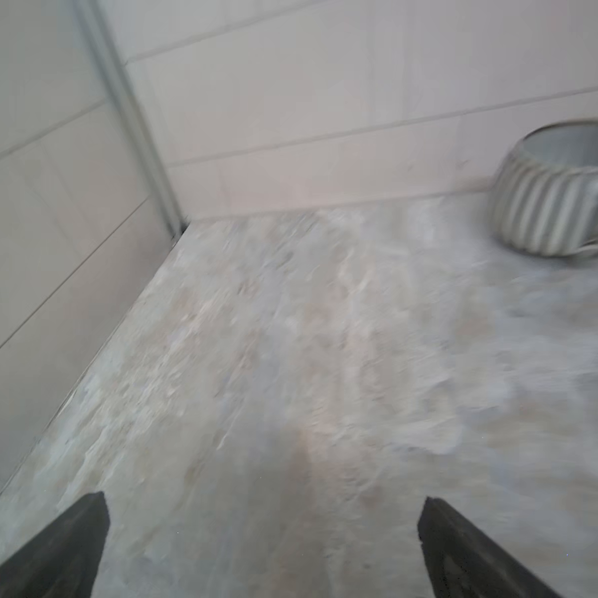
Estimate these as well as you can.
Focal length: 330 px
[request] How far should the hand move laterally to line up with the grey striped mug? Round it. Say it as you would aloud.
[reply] right twenty-one centimetres
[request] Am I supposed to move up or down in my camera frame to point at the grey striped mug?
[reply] up
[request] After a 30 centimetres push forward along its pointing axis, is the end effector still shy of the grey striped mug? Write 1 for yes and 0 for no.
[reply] 0
